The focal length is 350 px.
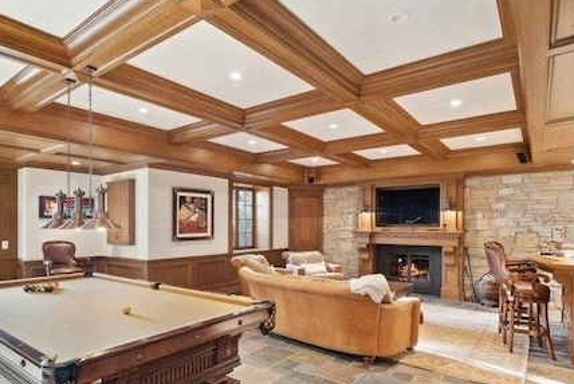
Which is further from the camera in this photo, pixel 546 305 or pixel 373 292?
pixel 546 305

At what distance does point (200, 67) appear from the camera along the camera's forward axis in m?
3.15

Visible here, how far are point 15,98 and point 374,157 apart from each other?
5.86 meters

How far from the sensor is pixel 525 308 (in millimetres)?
4419

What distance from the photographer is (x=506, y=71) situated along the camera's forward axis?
307cm

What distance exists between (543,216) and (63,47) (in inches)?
291

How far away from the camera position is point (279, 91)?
3796 mm

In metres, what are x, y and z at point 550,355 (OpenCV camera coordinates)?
(2.84, 1.78, 3.82)

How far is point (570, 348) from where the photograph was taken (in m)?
3.93

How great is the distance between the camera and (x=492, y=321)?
5.35 m

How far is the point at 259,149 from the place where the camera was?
6.43 meters

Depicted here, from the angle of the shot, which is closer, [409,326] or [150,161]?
[409,326]

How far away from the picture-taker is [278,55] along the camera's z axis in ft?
8.71

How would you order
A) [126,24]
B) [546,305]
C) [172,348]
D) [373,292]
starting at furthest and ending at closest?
[546,305]
[373,292]
[126,24]
[172,348]

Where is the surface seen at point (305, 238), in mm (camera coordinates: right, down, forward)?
(426, 1187, 8737)

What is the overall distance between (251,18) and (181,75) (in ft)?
4.26

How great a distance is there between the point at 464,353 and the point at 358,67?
10.9 feet

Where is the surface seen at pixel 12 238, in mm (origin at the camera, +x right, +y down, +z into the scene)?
(-4534, 772, 5510)

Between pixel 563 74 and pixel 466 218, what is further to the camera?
pixel 466 218

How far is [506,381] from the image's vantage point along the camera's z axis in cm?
325

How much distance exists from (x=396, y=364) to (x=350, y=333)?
568mm

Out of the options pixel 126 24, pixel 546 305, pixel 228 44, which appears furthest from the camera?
pixel 546 305

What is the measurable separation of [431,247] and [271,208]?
140 inches
